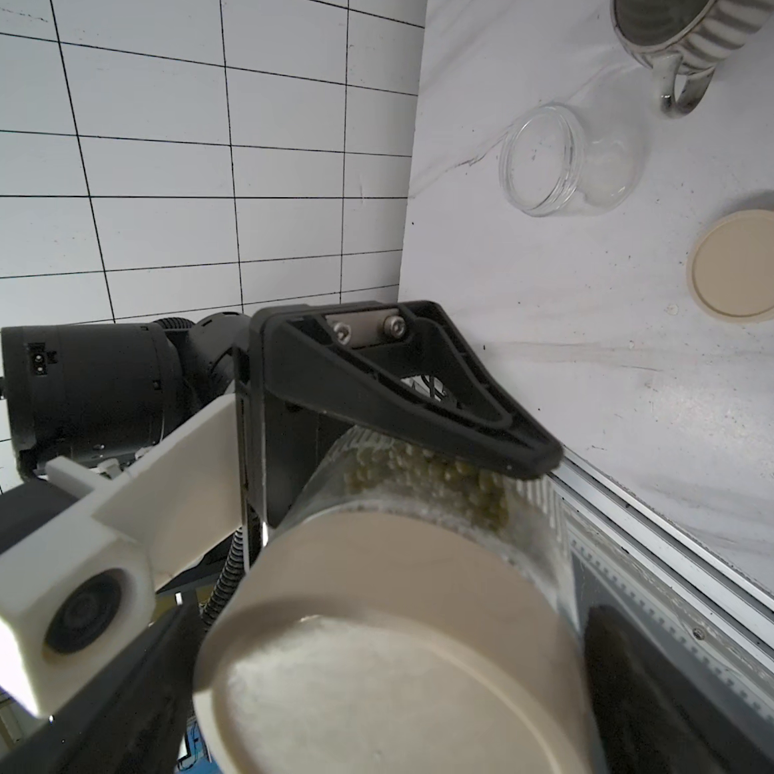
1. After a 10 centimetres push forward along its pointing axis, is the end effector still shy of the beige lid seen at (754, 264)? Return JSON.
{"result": true}
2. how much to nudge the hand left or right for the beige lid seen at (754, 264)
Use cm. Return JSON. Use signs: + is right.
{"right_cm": 27}
